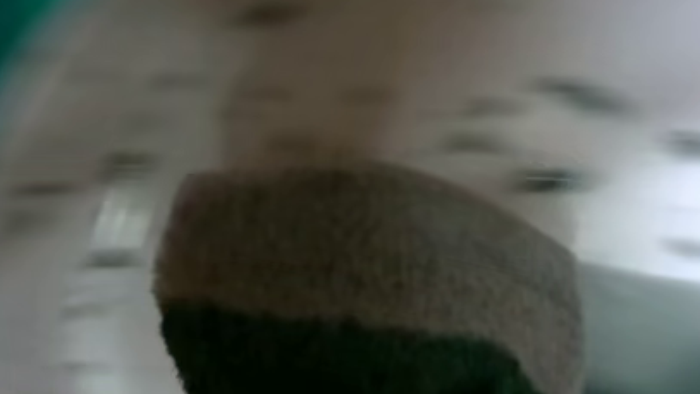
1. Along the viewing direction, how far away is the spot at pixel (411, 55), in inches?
2.8 inches
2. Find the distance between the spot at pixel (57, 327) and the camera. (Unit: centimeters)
9.6 centimeters
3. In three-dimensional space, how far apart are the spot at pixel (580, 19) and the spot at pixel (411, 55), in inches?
0.8 inches
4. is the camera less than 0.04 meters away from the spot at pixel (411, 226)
no
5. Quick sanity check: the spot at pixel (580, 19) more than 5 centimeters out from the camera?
yes
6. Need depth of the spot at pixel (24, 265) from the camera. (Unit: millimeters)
91 millimeters
